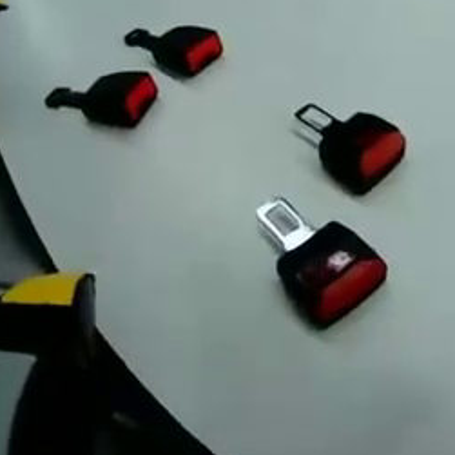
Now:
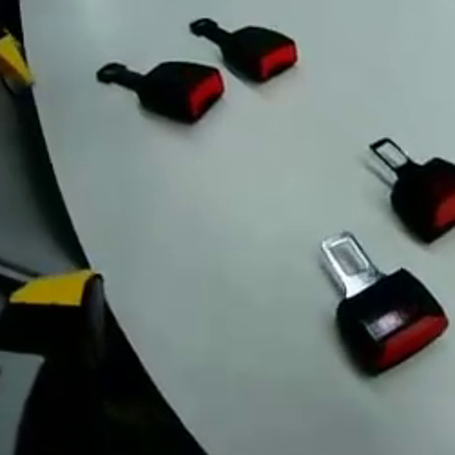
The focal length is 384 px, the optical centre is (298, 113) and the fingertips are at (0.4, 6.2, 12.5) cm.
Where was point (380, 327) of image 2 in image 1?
[318, 277]
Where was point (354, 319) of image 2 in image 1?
[292, 274]
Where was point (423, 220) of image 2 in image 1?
[352, 173]
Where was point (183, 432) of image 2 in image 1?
[181, 428]
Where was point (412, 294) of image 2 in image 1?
[346, 244]
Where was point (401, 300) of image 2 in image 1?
[336, 250]
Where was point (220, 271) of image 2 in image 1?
[171, 252]
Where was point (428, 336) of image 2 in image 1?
[370, 282]
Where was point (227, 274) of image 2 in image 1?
[178, 254]
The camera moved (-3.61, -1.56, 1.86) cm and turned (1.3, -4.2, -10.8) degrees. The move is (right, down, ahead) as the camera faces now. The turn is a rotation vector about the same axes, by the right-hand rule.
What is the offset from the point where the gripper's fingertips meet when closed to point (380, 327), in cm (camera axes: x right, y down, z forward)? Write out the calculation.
In image 1: (318, 277)
Lens distortion: too large to triangulate
Estimated depth ≈ 17.3 cm
Right of the camera ≈ 4.2 cm
Down from the camera ≈ 11.0 cm
Offset = (right, down, depth) - fingertips = (4.2, 11.0, 17.3) - (0.4, 6.2, 12.5) = (3.8, 4.8, 4.8) cm
Between the fingers? no
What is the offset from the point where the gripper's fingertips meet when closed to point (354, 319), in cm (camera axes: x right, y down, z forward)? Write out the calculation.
In image 1: (292, 274)
Lens distortion: too large to triangulate
Estimated depth ≈ 18.0 cm
Right of the camera ≈ 2.9 cm
Down from the camera ≈ 10.9 cm
Offset = (right, down, depth) - fingertips = (2.9, 10.9, 18.0) - (0.4, 6.2, 12.5) = (2.5, 4.7, 5.5) cm
Between the fingers? no
